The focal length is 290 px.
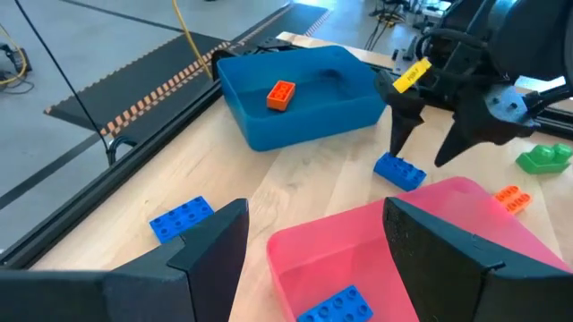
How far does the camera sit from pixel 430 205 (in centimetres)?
34.2

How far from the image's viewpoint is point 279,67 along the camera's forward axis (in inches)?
21.23

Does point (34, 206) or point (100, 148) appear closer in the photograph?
point (34, 206)

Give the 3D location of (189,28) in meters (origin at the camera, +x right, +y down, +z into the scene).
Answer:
(-0.985, -1.343, 2.849)

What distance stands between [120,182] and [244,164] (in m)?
0.16

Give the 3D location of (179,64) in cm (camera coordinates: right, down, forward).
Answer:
(-87.3, -79.1, 230.3)

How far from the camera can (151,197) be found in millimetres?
360

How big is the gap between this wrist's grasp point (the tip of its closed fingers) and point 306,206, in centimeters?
26.3

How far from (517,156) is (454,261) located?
529 millimetres

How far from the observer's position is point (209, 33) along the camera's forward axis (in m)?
2.80

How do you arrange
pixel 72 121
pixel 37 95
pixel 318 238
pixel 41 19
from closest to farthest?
pixel 318 238 → pixel 72 121 → pixel 37 95 → pixel 41 19

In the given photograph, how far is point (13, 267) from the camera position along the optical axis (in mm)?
274

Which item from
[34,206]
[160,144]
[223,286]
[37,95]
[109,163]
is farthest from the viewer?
[37,95]

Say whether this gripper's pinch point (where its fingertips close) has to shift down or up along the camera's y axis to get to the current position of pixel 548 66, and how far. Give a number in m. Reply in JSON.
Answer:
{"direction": "up", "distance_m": 0.090}

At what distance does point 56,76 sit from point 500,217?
8.837 ft

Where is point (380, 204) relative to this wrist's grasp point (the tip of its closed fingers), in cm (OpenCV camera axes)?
(8.5, 2.3, 19.1)

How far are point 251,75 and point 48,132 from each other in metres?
1.74

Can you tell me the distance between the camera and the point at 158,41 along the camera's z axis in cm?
257.6

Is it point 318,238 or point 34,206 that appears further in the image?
point 34,206

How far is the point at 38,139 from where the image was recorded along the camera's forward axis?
1.61 meters

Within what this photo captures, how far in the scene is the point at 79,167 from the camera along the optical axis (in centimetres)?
149.1

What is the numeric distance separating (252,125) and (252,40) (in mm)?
2599

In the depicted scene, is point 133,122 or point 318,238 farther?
point 133,122

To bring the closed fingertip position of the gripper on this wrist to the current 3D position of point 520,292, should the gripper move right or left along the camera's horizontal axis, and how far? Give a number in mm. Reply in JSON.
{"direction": "right", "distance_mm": 30}

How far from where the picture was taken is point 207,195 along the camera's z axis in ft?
1.21

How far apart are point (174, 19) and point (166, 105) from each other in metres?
1.59

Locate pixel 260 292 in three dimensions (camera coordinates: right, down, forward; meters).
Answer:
(-0.029, 0.128, 0.289)
